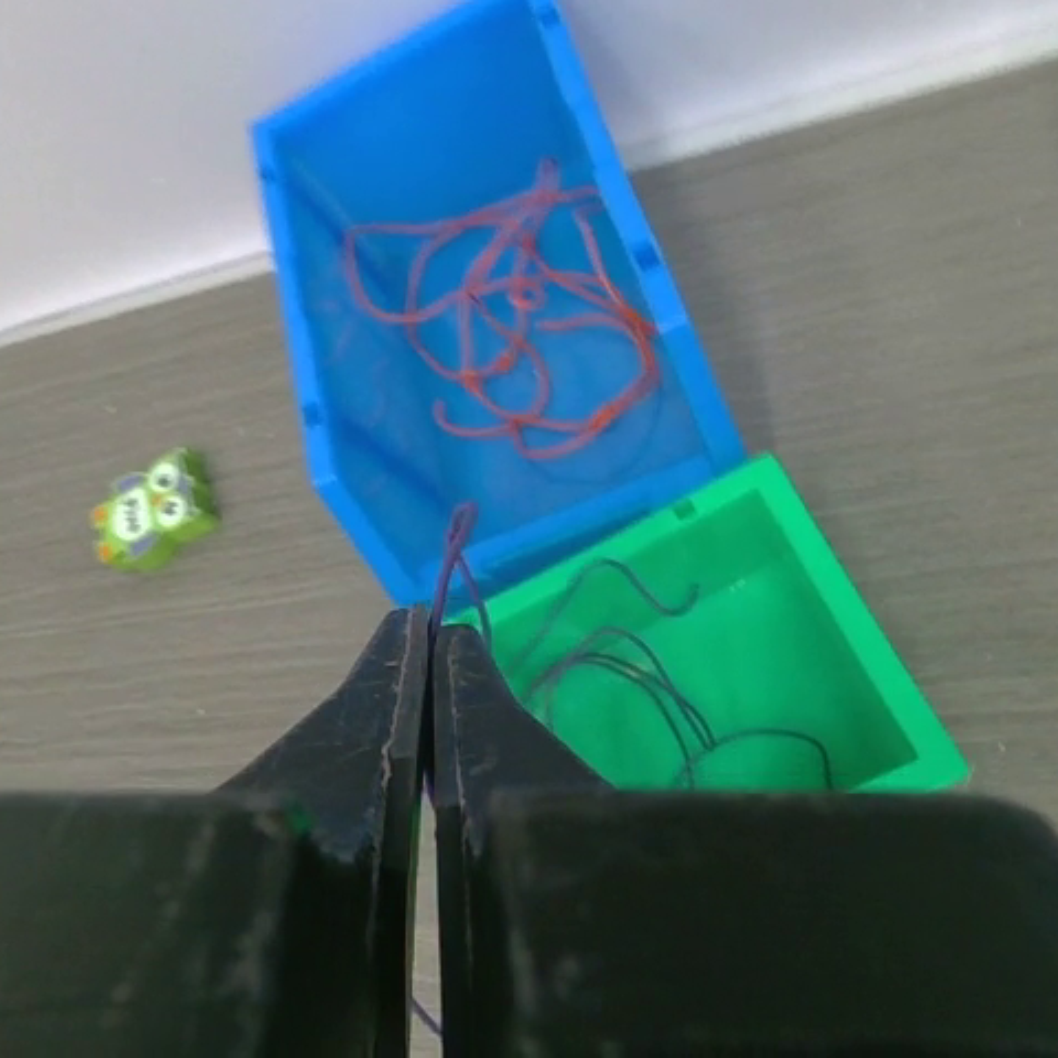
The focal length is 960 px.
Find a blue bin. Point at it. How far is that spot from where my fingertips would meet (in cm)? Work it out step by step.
Where the fingertips would meet: at (428, 640), depth ≈ 14.9 cm
Blue bin: at (419, 137), depth ≈ 46.3 cm
Forward = object depth - fingertip depth = 46.3 - 14.9 = 31.4 cm
Right of the fingertips ≈ -1.1 cm
Down from the fingertips ≈ -20.9 cm
Total distance = sqrt(forward^2 + right^2 + down^2) = sqrt(31.4^2 + (-1.1)^2 + (-20.9)^2) = 37.7 cm
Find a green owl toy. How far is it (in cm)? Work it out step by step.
Location: (153, 516)
Edges: (98, 546), (207, 484)
Size in the image = sqrt((207 - 98)^2 + (546 - 484)^2) = 125 px
Real size ≈ 7.2 cm
Distance from the camera = focal length * real size / size in the image = 960 * 7.2 / 125 = 55.3 cm
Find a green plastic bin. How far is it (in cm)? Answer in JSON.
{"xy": [776, 655], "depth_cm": 37.8}
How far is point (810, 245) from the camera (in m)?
0.434
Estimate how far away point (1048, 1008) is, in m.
0.030
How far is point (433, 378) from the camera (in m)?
0.489
